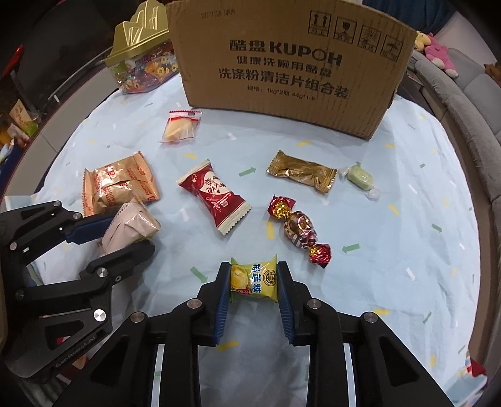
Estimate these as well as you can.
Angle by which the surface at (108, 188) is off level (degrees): 34
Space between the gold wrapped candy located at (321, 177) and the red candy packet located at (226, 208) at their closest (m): 0.035
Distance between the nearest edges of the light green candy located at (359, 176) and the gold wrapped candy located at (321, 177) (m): 0.014
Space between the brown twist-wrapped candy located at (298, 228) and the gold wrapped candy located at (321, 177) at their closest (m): 0.022
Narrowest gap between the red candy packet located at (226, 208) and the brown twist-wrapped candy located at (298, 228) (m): 0.016
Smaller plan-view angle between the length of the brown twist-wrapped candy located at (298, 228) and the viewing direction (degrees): 29
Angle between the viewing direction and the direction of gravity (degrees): 28
